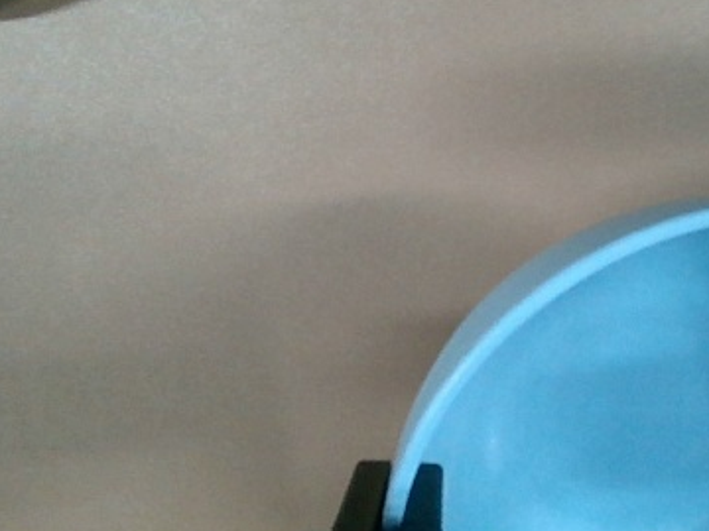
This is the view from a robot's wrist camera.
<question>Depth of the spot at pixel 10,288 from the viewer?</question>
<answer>287 millimetres</answer>
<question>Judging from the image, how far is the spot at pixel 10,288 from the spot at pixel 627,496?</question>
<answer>221 millimetres</answer>
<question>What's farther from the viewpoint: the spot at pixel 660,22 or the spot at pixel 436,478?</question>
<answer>The spot at pixel 660,22</answer>
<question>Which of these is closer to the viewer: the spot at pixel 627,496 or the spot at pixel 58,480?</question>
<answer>The spot at pixel 627,496</answer>
